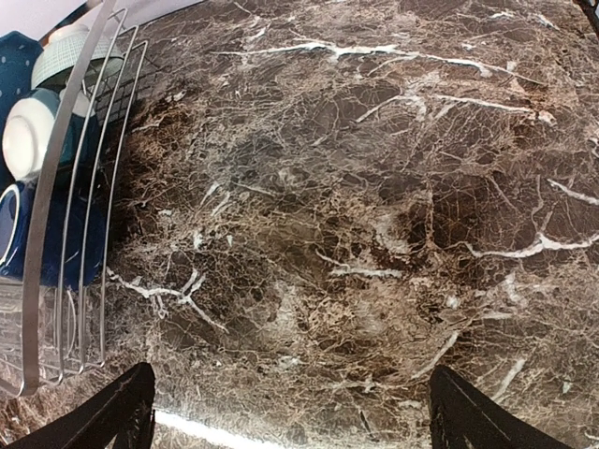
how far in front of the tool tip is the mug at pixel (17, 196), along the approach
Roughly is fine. 11 centimeters
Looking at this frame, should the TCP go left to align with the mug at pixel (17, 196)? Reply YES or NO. YES
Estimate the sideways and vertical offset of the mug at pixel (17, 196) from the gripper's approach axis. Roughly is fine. 21 centimeters left, 3 centimeters up
